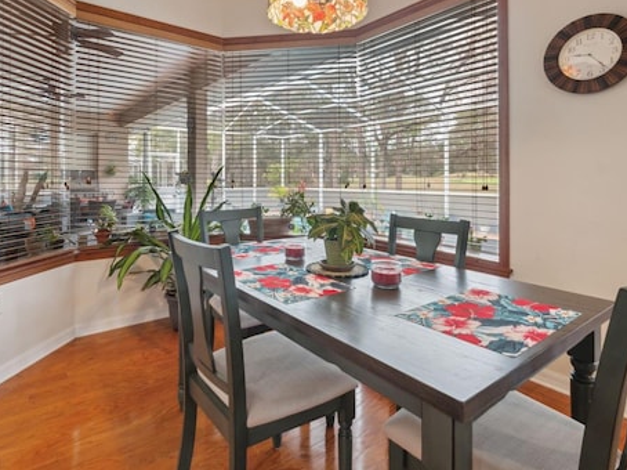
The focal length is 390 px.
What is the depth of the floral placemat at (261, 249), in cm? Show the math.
Endpoints: (232, 251), (283, 247)
Physical size ≈ 27.5 cm
Size in the image = √((283 − 232)² + (251 − 247)²) = 51 px
Distance = focal length × physical size / size in the image = 390 × 27.5 / 51 = 210.3 cm
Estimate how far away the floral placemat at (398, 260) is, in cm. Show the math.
Endpoints: (359, 257), (434, 269)
Physical size ≈ 35.5 cm
Size in the image = √((434 − 359)² + (269 − 257)²) = 76 px
Distance = focal length × physical size / size in the image = 390 × 35.5 / 76 = 182.2 cm
